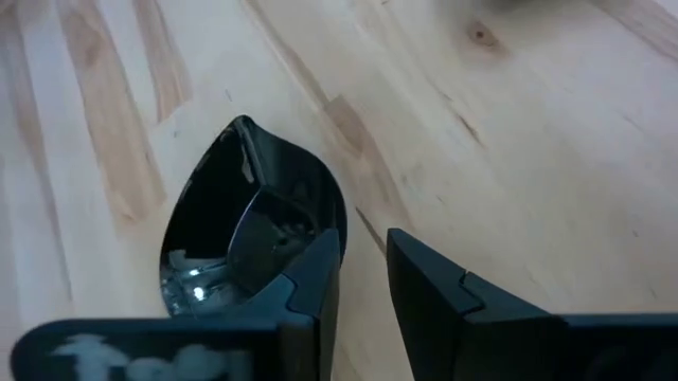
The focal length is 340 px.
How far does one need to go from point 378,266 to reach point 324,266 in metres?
0.065

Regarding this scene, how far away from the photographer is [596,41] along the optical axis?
126mm

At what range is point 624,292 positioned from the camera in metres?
0.108

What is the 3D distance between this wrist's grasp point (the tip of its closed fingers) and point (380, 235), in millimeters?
33

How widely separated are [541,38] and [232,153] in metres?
0.135

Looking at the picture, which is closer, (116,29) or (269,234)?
(269,234)

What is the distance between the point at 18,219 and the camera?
0.243 metres

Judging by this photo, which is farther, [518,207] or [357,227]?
[357,227]

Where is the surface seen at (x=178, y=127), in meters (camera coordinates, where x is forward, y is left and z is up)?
(0.201, 0.093, 0.036)

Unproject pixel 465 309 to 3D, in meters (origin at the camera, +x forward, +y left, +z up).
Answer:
(0.060, -0.022, -0.021)

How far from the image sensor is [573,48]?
129 millimetres

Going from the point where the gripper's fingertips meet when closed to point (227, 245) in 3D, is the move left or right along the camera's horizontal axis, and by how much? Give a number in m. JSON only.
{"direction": "left", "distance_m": 0.058}

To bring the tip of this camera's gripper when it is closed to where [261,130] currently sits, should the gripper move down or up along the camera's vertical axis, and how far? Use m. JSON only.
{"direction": "up", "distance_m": 0.045}

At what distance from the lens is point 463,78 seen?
14.2 cm

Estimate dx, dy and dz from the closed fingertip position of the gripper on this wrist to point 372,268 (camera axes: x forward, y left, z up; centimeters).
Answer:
(3.1, -0.4, -1.4)

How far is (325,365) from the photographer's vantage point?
0.077 meters

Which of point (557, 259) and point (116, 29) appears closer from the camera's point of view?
point (557, 259)

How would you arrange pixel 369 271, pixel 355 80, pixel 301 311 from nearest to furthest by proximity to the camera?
pixel 301 311 < pixel 369 271 < pixel 355 80

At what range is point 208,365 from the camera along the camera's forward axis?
3.5cm

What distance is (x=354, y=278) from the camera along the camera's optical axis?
0.466ft

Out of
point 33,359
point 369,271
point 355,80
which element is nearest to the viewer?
point 33,359

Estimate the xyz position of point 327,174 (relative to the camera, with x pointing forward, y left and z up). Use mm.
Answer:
(152, 4, 7)

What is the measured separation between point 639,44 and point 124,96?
0.885ft

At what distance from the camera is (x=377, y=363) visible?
0.132m

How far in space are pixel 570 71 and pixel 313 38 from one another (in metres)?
0.116

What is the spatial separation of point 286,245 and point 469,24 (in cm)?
12.1

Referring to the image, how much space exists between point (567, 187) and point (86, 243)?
25.3 centimetres
